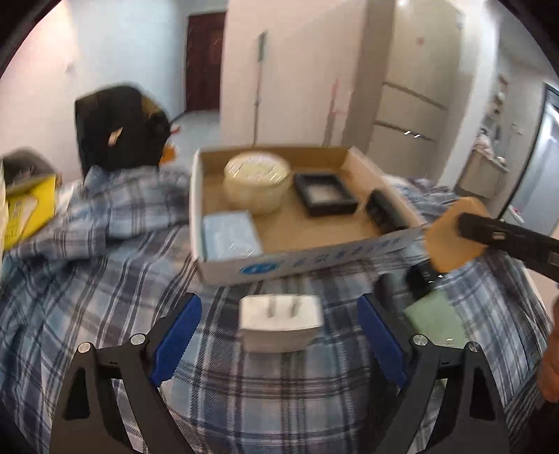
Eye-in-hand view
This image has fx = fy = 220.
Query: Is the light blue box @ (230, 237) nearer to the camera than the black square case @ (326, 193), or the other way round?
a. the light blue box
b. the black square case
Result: a. the light blue box
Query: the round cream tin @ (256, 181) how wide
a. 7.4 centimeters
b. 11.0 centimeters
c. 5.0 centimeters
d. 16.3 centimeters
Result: a. 7.4 centimeters
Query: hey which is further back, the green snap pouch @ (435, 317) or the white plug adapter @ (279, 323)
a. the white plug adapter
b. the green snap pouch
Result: b. the green snap pouch
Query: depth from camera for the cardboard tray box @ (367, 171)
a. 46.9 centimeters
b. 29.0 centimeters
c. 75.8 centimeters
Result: b. 29.0 centimeters
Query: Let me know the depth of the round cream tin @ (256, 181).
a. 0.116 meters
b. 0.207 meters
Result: b. 0.207 meters
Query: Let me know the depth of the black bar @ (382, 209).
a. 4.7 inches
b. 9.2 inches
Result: b. 9.2 inches
